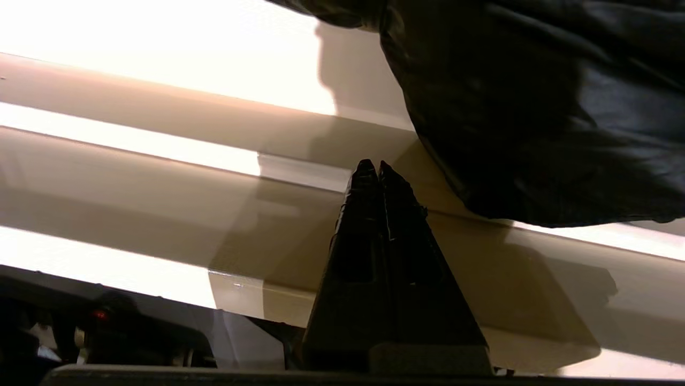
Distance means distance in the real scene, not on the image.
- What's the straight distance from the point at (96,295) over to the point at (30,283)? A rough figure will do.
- Best guess: 8 centimetres.
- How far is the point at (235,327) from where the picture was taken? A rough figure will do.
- It's 39 centimetres away.
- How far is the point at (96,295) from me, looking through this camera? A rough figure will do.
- It's about 39 centimetres away.
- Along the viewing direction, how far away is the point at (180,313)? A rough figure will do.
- Approximately 39 centimetres.
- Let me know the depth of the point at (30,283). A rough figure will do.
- Maybe 39 centimetres.
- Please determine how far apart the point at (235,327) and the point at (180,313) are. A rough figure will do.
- Roughly 6 centimetres.
